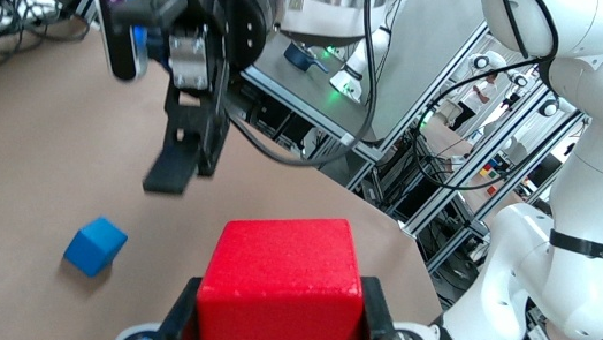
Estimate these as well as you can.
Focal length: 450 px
Question: For a 4 cm opening, is the blue cube narrow enough?
Options: No | Yes
Answer: No

Question: Quick one: depth of the red block?
Options: 13 cm | 7 cm
Answer: 13 cm

